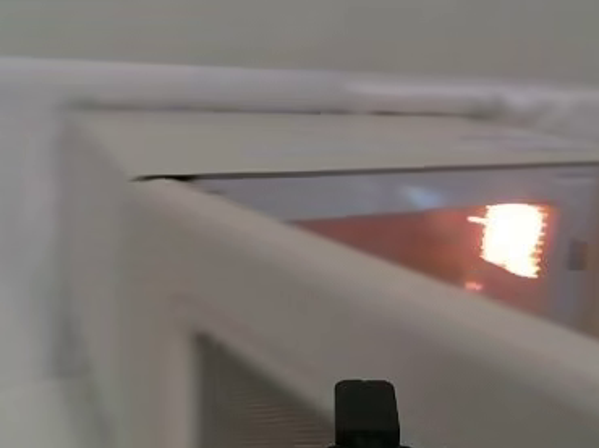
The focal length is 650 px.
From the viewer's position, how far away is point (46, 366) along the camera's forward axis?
23.86 inches

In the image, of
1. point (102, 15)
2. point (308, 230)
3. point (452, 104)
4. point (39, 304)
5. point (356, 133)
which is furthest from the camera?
point (452, 104)

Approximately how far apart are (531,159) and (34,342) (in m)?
0.454

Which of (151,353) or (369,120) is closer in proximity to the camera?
(151,353)

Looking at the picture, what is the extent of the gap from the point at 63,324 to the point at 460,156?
39.3cm

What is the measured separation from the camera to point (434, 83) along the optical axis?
70.8 centimetres

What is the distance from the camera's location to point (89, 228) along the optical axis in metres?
0.426

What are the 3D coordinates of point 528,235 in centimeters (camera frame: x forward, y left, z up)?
(43.6, -15.7, -0.8)

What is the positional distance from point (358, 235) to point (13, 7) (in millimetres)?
455

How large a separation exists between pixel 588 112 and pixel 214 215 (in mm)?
692

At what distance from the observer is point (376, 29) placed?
2.597 ft

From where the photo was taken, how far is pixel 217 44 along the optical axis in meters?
0.707

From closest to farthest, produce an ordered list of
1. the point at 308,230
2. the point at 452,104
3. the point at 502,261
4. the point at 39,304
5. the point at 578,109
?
the point at 308,230 < the point at 502,261 < the point at 39,304 < the point at 452,104 < the point at 578,109

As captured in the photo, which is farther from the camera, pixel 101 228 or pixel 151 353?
pixel 101 228

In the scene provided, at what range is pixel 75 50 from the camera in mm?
647

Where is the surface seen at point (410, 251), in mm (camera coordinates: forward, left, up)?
(379, -66, -16)

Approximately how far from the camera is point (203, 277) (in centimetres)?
26.2

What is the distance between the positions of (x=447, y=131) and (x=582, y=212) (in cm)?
14.3

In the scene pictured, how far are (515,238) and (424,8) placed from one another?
1.591ft

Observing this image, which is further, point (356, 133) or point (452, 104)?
point (452, 104)

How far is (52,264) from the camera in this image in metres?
0.581

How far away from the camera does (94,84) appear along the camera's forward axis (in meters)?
0.547

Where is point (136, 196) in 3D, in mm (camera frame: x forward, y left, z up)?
(303, 75, 13)
